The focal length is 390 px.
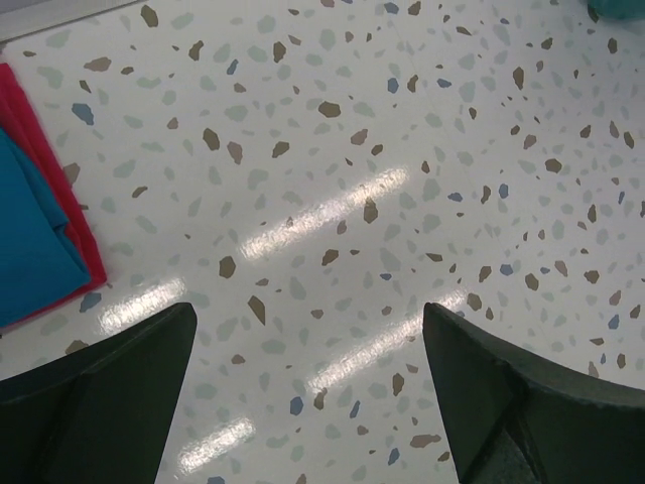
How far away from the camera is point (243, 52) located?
1.167 ft

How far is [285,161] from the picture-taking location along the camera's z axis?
0.36m

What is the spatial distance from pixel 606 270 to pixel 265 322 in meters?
0.37

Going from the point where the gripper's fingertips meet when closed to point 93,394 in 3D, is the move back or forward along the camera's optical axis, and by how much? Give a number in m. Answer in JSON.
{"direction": "back", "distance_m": 0.065}

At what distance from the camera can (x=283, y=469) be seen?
0.34 meters

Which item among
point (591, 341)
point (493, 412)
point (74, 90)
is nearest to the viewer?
point (493, 412)

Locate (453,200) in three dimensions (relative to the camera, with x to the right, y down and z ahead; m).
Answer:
(0.124, -0.045, 0.393)

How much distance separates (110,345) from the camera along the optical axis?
0.10 metres

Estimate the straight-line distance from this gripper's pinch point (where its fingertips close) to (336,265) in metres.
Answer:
0.21

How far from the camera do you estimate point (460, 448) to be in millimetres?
108

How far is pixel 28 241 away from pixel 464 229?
1.186 feet

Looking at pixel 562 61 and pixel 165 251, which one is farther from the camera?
pixel 562 61

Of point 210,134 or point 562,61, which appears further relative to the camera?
point 562,61

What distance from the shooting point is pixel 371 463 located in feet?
1.16

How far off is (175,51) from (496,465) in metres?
0.38

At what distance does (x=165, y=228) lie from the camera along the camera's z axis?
1.080ft

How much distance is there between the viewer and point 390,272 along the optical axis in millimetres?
372

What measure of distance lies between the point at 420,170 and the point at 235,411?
279mm

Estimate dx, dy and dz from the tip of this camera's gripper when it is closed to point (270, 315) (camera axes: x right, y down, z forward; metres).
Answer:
(-0.043, 0.037, 0.195)

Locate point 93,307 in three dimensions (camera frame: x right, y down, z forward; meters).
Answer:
(-0.189, 0.050, 0.312)

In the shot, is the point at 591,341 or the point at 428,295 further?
the point at 591,341

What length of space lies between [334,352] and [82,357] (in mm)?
279

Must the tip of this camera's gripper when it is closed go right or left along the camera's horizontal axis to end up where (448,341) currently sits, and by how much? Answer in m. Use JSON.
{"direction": "right", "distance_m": 0.044}

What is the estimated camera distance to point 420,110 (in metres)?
0.39

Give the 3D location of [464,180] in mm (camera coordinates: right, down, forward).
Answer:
(137, -65, 397)

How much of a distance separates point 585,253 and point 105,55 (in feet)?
1.66

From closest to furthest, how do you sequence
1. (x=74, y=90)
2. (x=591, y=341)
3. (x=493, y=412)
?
(x=493, y=412) < (x=74, y=90) < (x=591, y=341)
